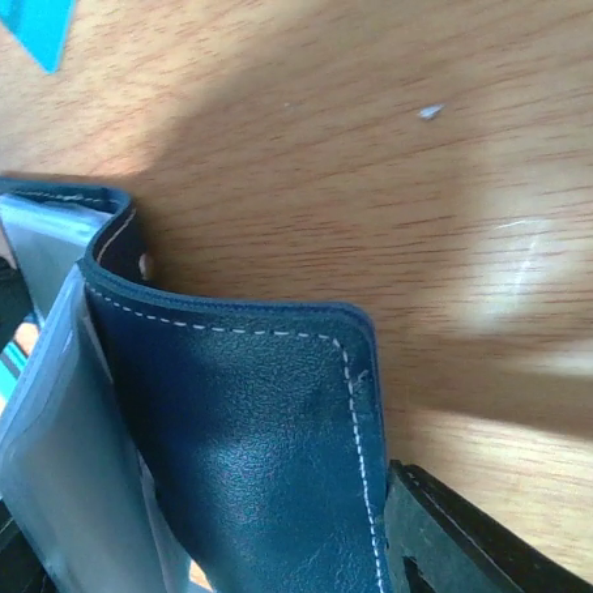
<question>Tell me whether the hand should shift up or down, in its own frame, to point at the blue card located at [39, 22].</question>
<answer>up</answer>
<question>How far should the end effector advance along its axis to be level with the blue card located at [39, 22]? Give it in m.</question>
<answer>0.060 m</answer>
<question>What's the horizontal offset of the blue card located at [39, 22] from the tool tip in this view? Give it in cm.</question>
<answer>left by 4.4 cm</answer>
